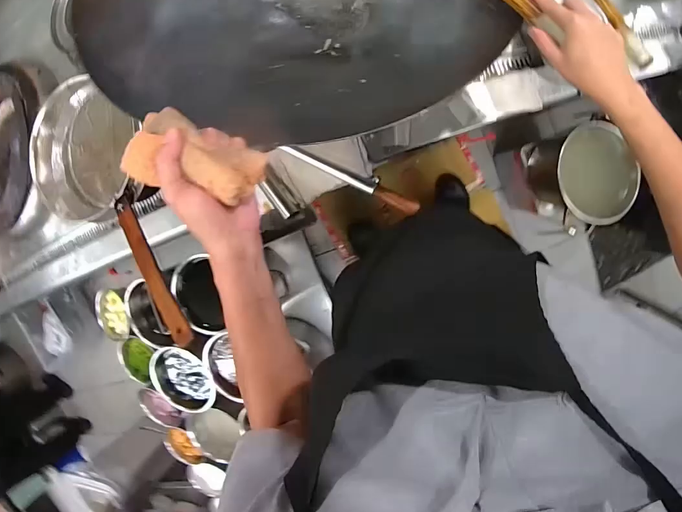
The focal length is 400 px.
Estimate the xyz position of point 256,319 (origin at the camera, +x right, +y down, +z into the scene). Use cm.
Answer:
(-8.4, 6.3, 38.4)

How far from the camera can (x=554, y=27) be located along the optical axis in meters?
0.355

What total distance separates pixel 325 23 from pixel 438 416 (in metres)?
0.637

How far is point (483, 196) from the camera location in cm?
144.6

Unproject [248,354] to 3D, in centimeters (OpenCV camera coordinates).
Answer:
(-9.6, 10.2, 39.5)

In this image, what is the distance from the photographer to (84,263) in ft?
2.909

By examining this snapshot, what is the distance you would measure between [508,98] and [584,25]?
36.5 cm

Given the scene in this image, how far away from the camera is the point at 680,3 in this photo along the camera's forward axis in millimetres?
600

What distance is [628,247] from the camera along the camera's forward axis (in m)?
1.455

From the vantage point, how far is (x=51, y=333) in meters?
1.625

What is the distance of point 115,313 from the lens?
33.09 inches

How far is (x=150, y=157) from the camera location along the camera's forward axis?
32.1cm

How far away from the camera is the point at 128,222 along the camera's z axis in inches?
25.83

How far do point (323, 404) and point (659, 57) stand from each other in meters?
0.956

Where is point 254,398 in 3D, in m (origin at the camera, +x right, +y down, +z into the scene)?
(-0.095, 0.155, 0.406)
